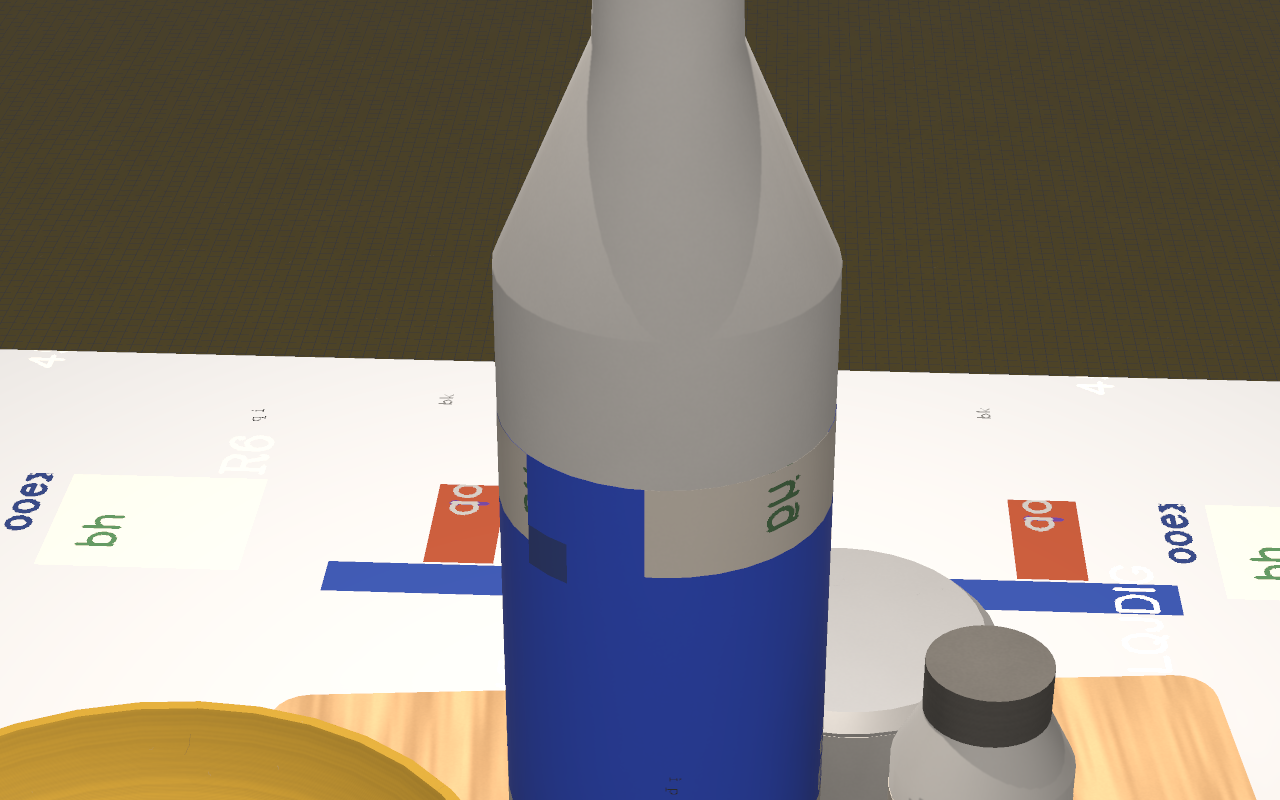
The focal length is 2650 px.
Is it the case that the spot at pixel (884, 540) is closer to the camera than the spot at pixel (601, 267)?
nope
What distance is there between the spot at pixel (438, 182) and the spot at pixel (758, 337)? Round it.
about 96 inches
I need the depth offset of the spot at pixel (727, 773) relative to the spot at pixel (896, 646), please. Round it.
about -4 inches
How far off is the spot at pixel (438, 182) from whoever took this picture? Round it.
about 116 inches
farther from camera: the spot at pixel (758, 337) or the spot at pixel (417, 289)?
the spot at pixel (417, 289)
